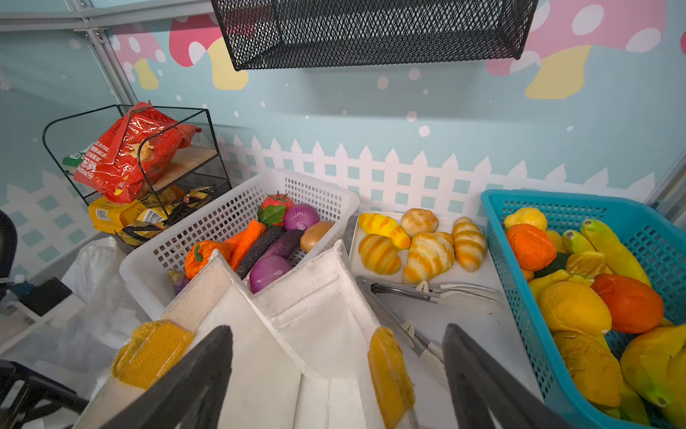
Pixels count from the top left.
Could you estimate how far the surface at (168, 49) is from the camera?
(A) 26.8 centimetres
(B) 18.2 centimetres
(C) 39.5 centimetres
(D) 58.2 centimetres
(D) 58.2 centimetres
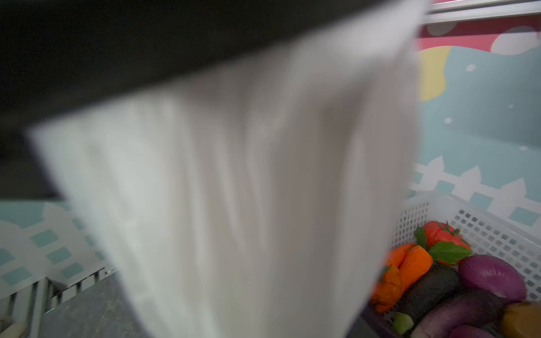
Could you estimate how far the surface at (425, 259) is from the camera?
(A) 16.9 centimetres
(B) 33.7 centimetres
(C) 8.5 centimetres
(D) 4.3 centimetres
(B) 33.7 centimetres
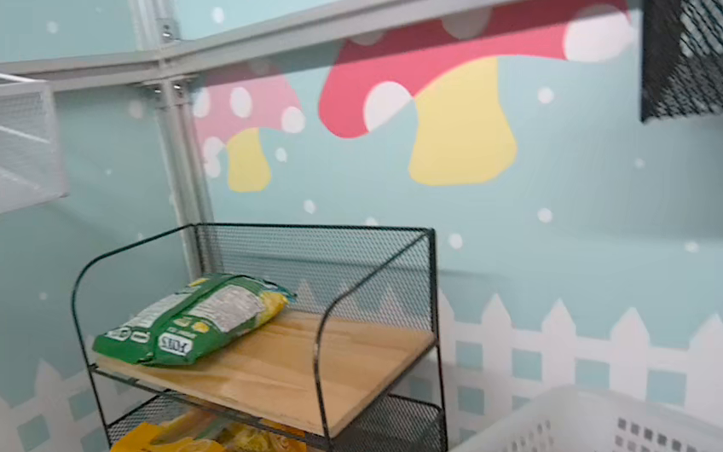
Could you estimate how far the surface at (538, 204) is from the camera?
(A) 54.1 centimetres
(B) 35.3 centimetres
(A) 54.1 centimetres
